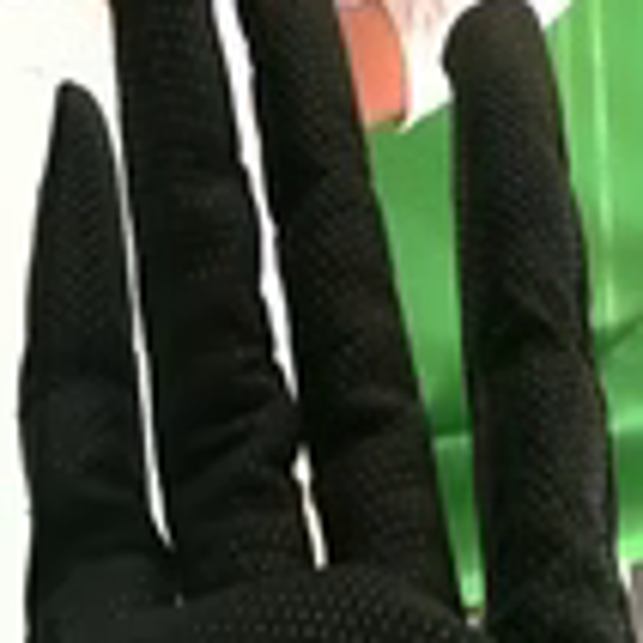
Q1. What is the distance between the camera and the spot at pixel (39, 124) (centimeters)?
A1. 21.9

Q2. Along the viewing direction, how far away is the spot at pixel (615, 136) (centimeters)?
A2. 130.5

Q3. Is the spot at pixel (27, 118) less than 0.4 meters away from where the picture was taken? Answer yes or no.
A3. yes

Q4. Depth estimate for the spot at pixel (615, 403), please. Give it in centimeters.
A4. 137.2

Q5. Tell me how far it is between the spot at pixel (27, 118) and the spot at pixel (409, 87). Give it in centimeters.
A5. 50.9

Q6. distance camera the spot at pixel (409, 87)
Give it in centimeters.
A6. 67.9

